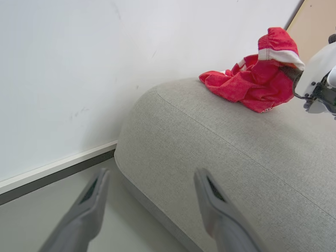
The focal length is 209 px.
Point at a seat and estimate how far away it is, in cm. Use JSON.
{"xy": [258, 174], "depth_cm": 35.2}
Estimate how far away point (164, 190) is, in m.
0.464
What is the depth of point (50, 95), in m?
0.426
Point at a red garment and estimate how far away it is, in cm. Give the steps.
Location: (249, 85)
Edges: (244, 57), (277, 105)
Size in pixels = √((277 - 244)² + (105 - 57)²) = 58 px
Real size ≈ 12.1 cm
Depth = focal length × real size / size in pixels = 209 × 12.1 / 58 = 43.6 cm
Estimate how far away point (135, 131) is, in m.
0.480
